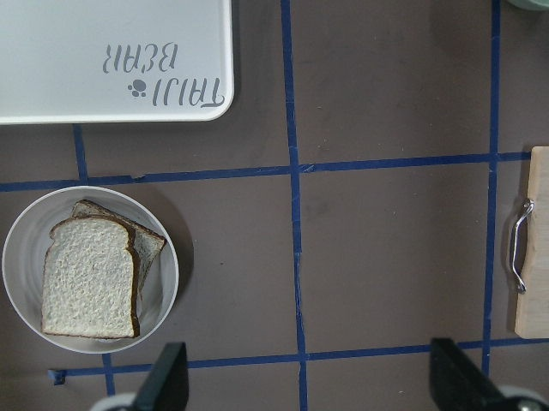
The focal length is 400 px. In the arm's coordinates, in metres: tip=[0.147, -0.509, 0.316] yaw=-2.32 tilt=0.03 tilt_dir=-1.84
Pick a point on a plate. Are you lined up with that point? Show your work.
Plate: at (27, 241)
Spot straight below the gripper: (279, 228)
Offset right in the picture ~ -0.290 m
Offset up in the picture ~ -0.006 m
Picture right, in the arm's axes = (cos(yaw), sin(yaw)) = (cos(-2.32), sin(-2.32)) = (-0.681, -0.732)
Picture up, in the arm's axes = (-sin(yaw), cos(yaw)) = (0.732, -0.681)
Move = offset right * picture right + offset up * picture up = -0.290 * (-0.681, -0.732) + (-0.006) * (0.732, -0.681) = (0.193, 0.216) m
Target = tip + move = (0.147, -0.509) + (0.193, 0.216) = (0.340, -0.293) m
Distance to move = sqrt(0.193**2 + 0.216**2) = 0.290 m
Lined up (within 0.02 m)? 0.290 >= 0.02, so no
